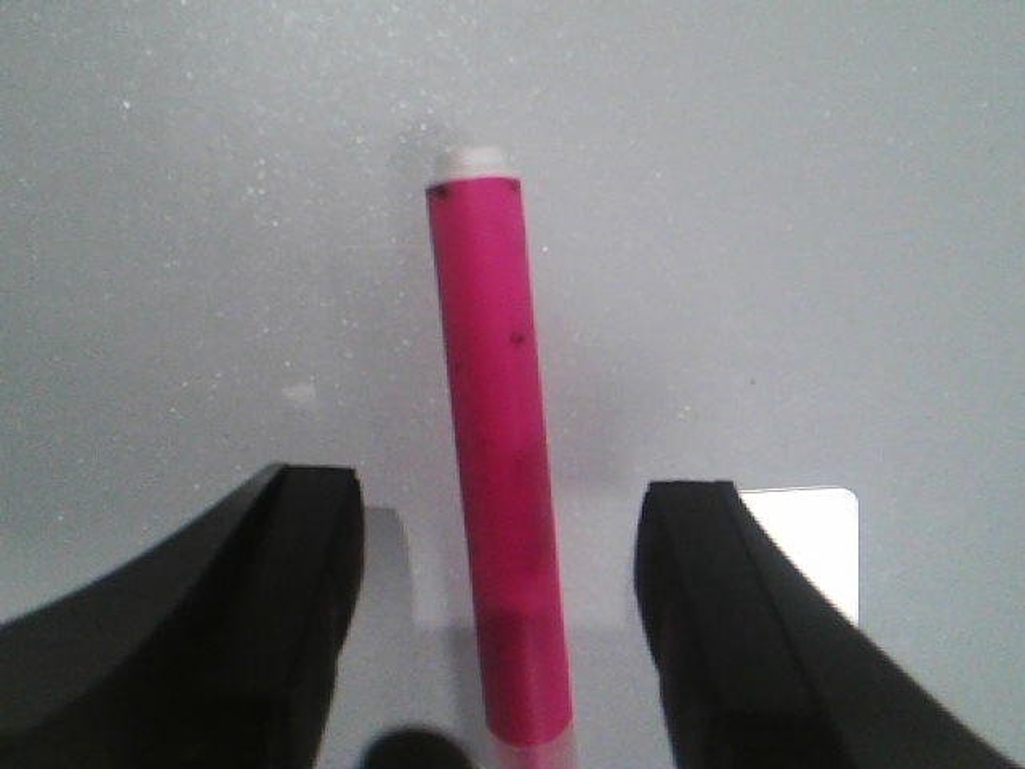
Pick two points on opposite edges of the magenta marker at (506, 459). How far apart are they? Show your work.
Real size ≈ 1.4 cm
Edge pixels: (460, 464), (546, 455)
Size in the image = √((546 − 460)² + (464 − 455)²) = 86 px
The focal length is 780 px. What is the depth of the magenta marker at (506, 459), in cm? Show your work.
Distance from the camera = focal length × real size ÷ size in the image = 780 × 1.4 ÷ 86 = 12.7 cm
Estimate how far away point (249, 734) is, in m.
0.072
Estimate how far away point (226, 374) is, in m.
0.137
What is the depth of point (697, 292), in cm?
14.2
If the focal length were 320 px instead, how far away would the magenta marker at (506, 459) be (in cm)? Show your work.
Distance from the camera = focal length × real size ÷ size in the image = 320 × 1.4 ÷ 86 = 5.2 cm
